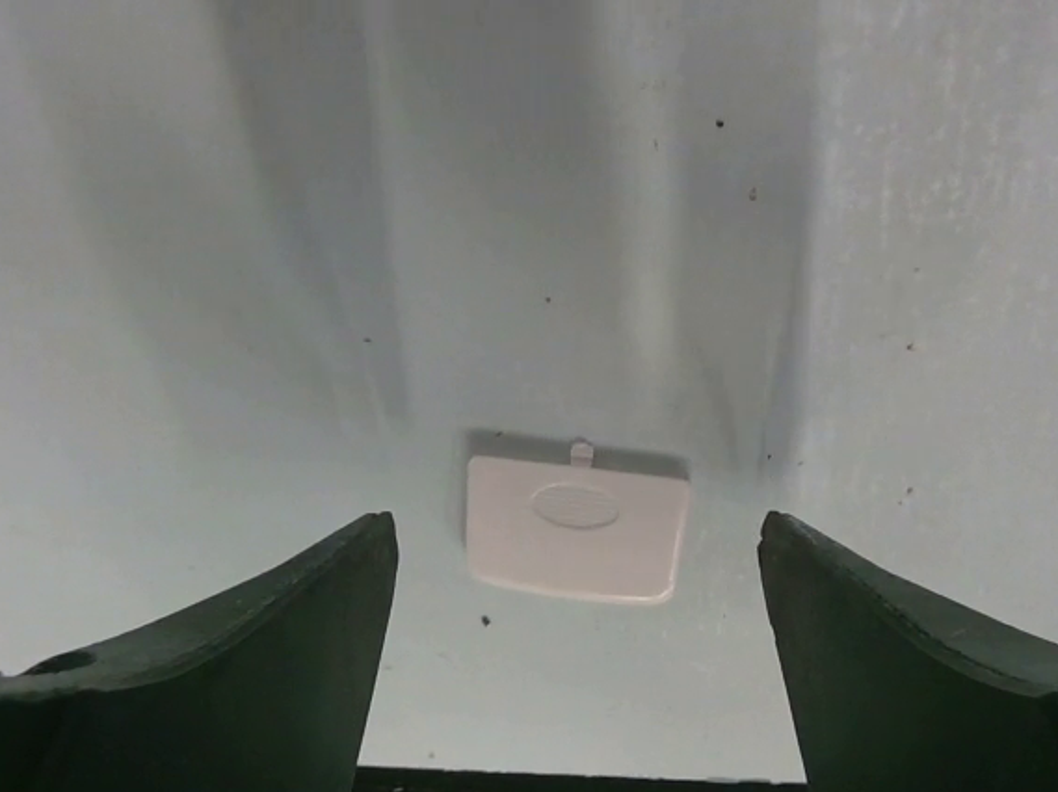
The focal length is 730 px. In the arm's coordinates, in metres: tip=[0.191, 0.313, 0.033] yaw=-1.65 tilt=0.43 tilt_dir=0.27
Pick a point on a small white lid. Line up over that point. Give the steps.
Small white lid: at (581, 530)
Where the gripper would land: (589, 491)
Error right in the picture: about -0.002 m
Error up in the picture: about -0.011 m
Picture right, in the arm's axes = (cos(yaw), sin(yaw)) = (cos(-1.65), sin(-1.65)) = (-0.079, -0.997)
Picture up, in the arm's axes = (-sin(yaw), cos(yaw)) = (0.997, -0.079)
Move = error right * picture right + error up * picture up = -0.002 * (-0.079, -0.997) + (-0.011) * (0.997, -0.079) = (-0.011, 0.003) m
Goal = tip + move = (0.191, 0.313) + (-0.011, 0.003) = (0.180, 0.316) m
Length of the move = sqrt((-0.011)^2 + 0.003^2) = 0.011 m
Lined up before the move (within 0.02 m)? 0.011 < 0.02, so yes
